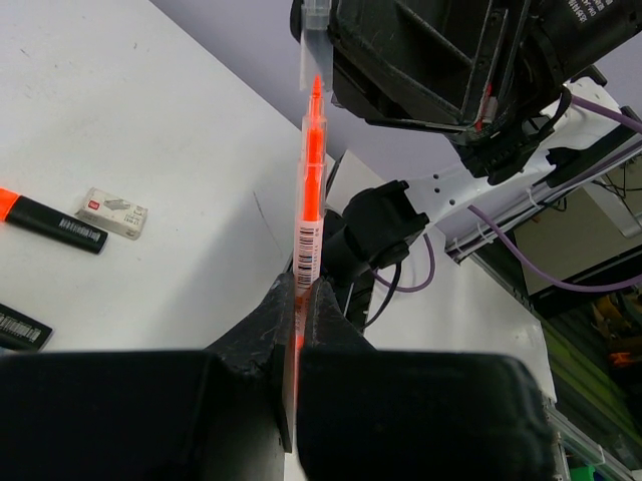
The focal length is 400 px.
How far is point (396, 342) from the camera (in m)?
0.556
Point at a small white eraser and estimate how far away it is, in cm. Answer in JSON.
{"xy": [105, 210], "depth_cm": 36.3}
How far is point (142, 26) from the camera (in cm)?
57.1
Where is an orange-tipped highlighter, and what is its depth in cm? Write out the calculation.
Location: (21, 210)
Endpoints: (45, 235), (54, 210)
Size in the image = √((54 - 45)² + (235 - 210)²) = 27 px
Actual size ≈ 2.3 cm
Distance from the camera = focal length · actual size / size in the image = 400 · 2.3 / 27 = 34.1 cm
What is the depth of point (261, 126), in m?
0.623
